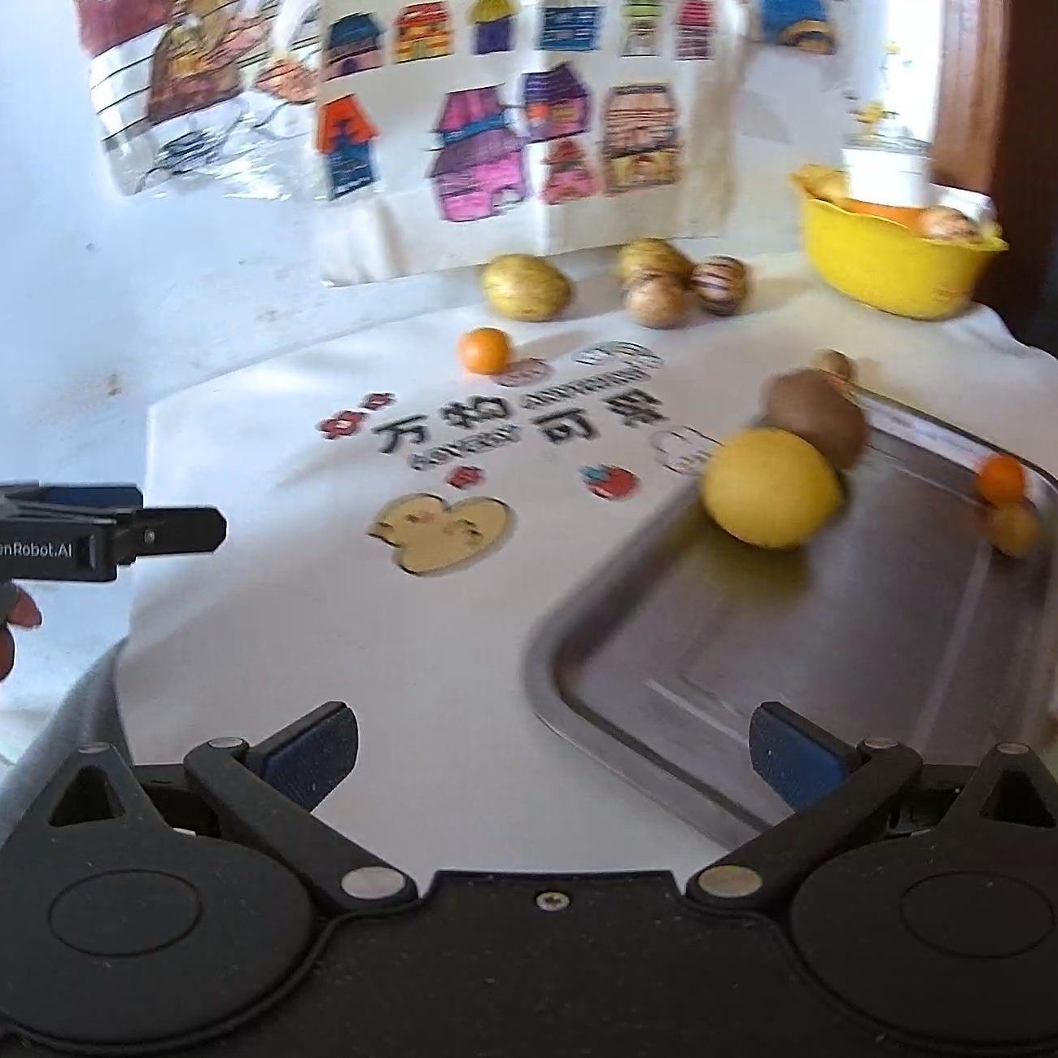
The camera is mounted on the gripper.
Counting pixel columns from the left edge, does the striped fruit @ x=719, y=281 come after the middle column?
Yes
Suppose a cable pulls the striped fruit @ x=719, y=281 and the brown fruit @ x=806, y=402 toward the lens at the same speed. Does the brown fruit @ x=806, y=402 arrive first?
Yes
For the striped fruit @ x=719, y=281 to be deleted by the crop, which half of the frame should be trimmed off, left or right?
Right
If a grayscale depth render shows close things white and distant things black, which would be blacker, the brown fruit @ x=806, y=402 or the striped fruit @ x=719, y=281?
The striped fruit
